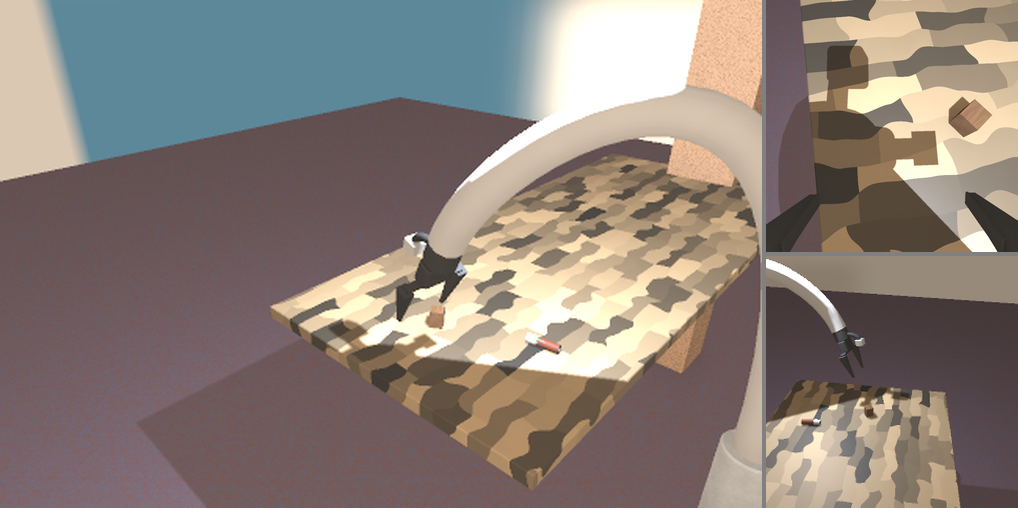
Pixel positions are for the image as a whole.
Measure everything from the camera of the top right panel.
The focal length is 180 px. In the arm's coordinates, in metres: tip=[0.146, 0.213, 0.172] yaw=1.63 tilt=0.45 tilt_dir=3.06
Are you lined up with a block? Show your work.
Block: at (970, 118)
Where the gripper would land: (885, 188)
Gap right in the image ≈ 0.096 m
Gap up in the image ≈ 0.076 m
Image right, in the arm's axes = (cos(yaw), sin(yaw)) = (cos(1.63), sin(1.63)) = (-0.059, 0.998)
Image up, in the arm's axes = (-sin(yaw), cos(yaw)) = (-0.998, -0.059)
Move = gap right * image right + gap up * image up = 0.096 * (-0.059, 0.998) + 0.076 * (-0.998, -0.059) = (-0.082, 0.091) m
Target = tip + move = (0.146, 0.213) + (-0.082, 0.091) = (0.064, 0.304) m
Distance to move = sqrt((-0.082)^2 + 0.091^2) = 0.122 m
Lined up (within 0.02 m)? 0.122 >= 0.02, so no
